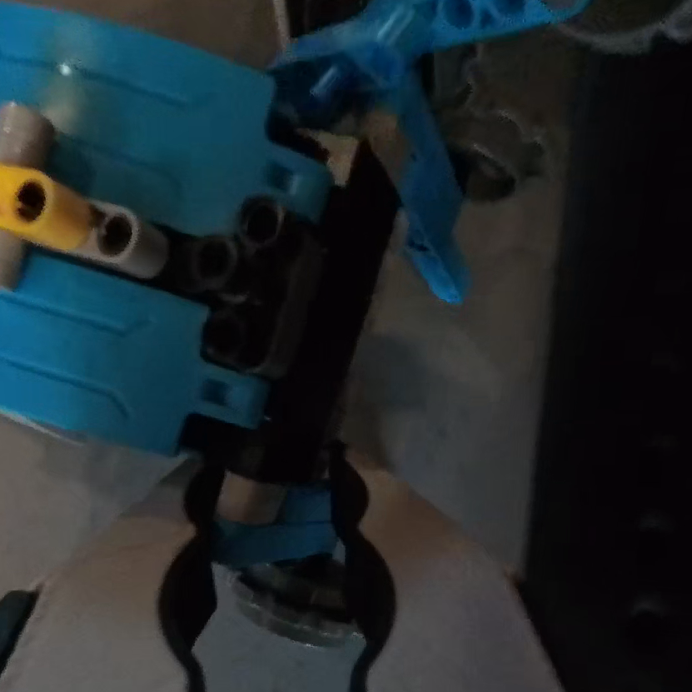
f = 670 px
Range to pixel (558, 256) (centimetres)? No need to be exact. Number only.

22

Range to pixel (116, 301) (centimetres)? No need to be exact. Number only.

10

Range to pixel (259, 660) (centimetres)? No need to be exact. Number only.

17

Range to pixel (478, 689) (centimetres)? No need to be exact. Number only.

7

Range to pixel (371, 221) (centimetres)? No need to be exact. Number only.

12

